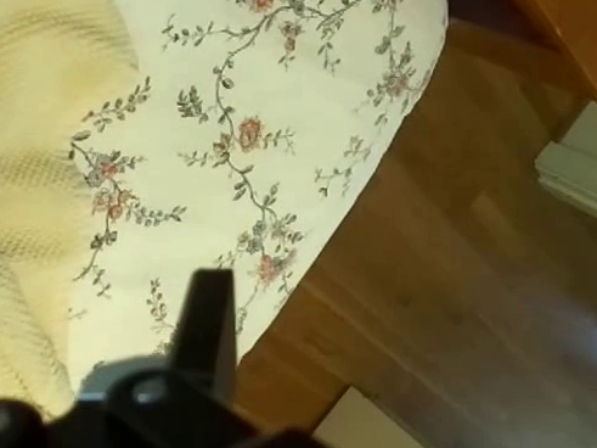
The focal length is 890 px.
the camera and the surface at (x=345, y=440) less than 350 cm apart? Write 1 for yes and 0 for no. 1
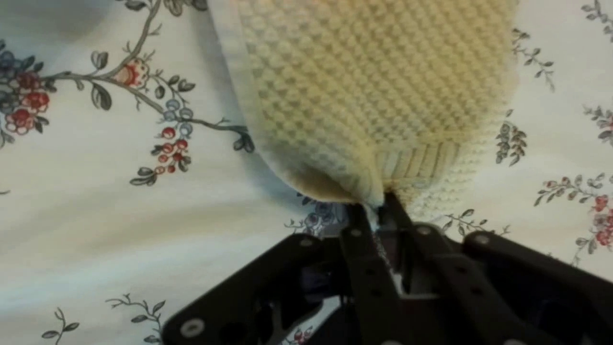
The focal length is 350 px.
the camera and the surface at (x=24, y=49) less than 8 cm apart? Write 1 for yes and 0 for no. 0
